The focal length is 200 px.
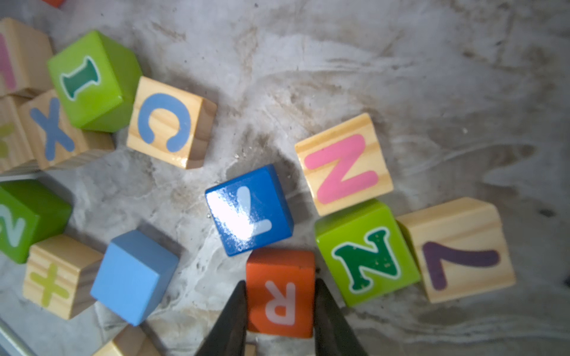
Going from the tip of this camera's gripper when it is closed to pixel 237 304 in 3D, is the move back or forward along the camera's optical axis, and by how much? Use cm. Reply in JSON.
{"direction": "back", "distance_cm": 1.8}

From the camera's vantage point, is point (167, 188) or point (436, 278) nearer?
point (436, 278)

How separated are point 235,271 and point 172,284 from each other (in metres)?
0.037

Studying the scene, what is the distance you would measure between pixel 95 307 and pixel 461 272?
18.4cm

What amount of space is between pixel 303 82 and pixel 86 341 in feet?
0.606

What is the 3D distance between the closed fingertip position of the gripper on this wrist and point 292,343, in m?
0.029

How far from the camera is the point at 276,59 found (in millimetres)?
89

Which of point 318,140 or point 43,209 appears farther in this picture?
point 43,209

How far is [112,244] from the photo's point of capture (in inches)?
3.67

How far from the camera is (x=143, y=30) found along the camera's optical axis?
0.317 feet

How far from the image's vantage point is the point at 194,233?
10.3 cm

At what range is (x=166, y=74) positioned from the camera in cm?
9.7

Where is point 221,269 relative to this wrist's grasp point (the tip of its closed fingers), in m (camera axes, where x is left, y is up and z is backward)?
(0.031, 0.006, -0.008)

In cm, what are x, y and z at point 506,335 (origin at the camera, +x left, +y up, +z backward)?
(-9.8, -6.4, -8.7)

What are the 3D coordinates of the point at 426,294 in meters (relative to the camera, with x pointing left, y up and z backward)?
(-0.057, -0.043, -0.078)

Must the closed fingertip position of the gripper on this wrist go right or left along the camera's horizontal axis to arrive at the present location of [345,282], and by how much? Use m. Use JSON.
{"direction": "right", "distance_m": 0.024}

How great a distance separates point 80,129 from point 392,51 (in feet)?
0.460

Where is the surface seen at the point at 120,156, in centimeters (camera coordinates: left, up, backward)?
(8.4, 1.0, -10.5)

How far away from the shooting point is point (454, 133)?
8.3cm

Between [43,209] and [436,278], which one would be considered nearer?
[436,278]

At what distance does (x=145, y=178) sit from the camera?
10.4 cm

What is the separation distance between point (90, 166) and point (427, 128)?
16.7 centimetres

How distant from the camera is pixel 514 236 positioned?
8.3 centimetres

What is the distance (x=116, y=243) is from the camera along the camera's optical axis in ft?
0.307

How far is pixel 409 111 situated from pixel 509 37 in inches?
1.67
